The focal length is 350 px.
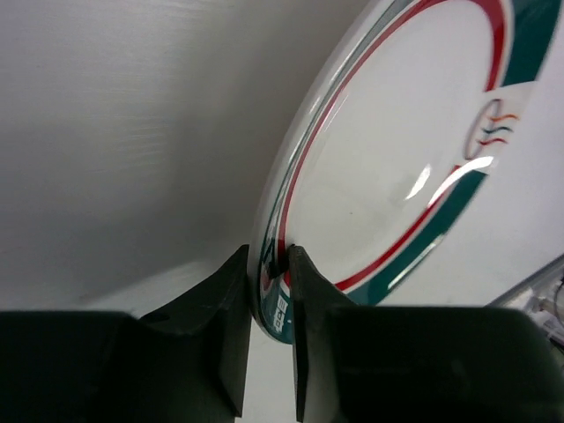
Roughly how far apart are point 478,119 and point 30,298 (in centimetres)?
23.2

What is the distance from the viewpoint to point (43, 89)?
0.093 m

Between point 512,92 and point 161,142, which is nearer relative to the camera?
point 161,142

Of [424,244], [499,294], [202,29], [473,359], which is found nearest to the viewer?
[473,359]

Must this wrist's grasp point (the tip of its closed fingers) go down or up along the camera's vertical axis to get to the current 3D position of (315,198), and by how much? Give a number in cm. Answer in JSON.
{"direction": "up", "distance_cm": 2.4}

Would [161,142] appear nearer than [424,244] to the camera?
Yes

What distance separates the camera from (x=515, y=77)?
188 millimetres

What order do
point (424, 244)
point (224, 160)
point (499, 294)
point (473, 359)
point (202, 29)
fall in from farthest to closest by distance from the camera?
point (499, 294)
point (424, 244)
point (224, 160)
point (202, 29)
point (473, 359)

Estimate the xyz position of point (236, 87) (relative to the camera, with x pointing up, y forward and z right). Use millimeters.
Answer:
(46, 124, -17)

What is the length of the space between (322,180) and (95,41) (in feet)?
0.320

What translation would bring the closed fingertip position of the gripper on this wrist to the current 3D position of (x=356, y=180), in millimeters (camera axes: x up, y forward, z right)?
(34, 20, 41)

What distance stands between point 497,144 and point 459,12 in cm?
10.6

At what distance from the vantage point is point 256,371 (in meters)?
0.232

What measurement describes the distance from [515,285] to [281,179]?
591 millimetres

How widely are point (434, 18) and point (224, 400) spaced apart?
159 millimetres

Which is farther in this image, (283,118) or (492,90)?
(492,90)

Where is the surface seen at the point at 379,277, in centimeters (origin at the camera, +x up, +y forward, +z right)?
(-3.9, 22.2, 6.1)

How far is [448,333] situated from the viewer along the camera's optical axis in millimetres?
33

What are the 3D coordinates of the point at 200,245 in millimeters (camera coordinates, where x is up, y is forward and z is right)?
(-13, 151, -37)

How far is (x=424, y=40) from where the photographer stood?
144mm

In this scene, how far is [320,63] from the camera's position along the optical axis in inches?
5.46

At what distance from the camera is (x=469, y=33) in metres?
0.155

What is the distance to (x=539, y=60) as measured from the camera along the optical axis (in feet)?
0.610

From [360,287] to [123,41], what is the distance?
0.585 ft

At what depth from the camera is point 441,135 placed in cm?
19.0

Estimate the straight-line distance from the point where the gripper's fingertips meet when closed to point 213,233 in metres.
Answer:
0.027

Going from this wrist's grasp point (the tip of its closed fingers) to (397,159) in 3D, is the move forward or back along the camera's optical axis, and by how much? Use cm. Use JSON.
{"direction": "forward", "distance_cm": 3.2}
